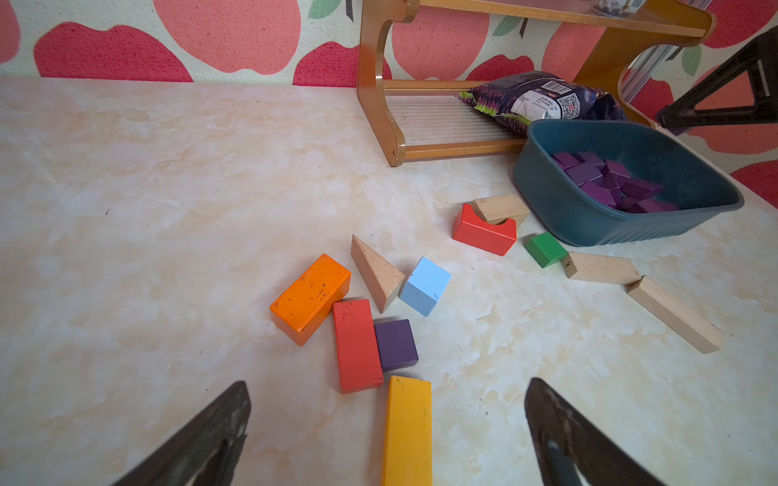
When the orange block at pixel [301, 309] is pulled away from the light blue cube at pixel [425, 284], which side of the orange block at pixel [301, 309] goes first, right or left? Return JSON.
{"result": "left"}
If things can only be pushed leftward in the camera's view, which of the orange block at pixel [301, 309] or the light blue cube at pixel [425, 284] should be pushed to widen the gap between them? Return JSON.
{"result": "the orange block"}
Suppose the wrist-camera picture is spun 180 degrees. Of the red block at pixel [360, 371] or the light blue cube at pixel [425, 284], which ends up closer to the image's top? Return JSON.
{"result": "the red block"}
